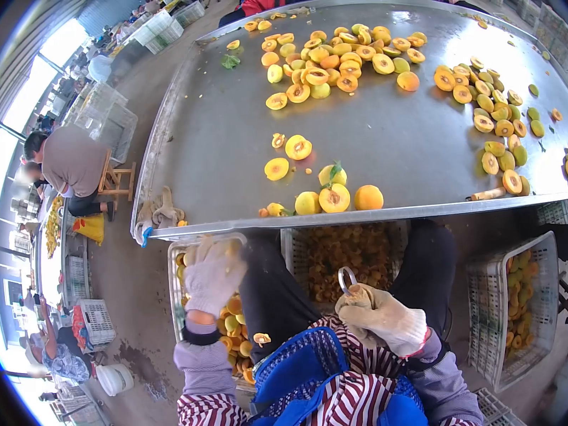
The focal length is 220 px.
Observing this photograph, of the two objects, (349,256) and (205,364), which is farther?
(349,256)

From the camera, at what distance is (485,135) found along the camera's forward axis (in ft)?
1.22

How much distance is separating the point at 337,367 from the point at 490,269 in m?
0.64

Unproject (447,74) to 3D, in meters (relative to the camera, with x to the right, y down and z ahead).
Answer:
(0.461, -0.404, 0.395)

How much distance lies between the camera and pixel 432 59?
0.46 metres

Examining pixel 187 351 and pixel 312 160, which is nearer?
pixel 187 351

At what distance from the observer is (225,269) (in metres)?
0.37

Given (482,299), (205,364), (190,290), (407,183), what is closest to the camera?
(205,364)

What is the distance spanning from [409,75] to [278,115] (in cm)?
40.3

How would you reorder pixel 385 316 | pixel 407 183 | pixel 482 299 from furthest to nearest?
pixel 482 299 > pixel 407 183 > pixel 385 316

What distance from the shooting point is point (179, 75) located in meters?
0.83

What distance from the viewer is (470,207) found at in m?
0.32

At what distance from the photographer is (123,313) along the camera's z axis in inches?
44.21

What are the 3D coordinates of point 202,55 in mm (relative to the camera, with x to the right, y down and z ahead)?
(-447, -833, 871)

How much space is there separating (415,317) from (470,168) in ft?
1.33

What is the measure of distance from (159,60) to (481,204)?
3398 millimetres

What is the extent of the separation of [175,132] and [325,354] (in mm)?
841

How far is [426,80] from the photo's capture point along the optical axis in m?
0.46

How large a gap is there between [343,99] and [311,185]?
0.27 m

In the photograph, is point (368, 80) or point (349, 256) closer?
point (368, 80)

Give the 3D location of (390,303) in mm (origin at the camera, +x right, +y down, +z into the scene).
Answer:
(136, 117, 239)

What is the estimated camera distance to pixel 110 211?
1.30 metres

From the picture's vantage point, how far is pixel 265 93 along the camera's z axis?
622 mm
